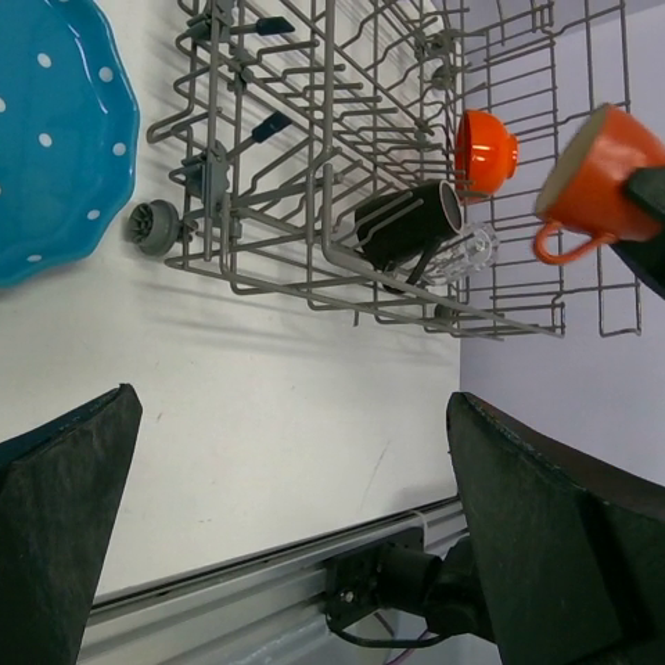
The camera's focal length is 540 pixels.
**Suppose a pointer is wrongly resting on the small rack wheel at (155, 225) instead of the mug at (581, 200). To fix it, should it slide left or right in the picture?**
right

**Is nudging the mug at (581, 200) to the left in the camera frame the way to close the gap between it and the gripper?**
yes

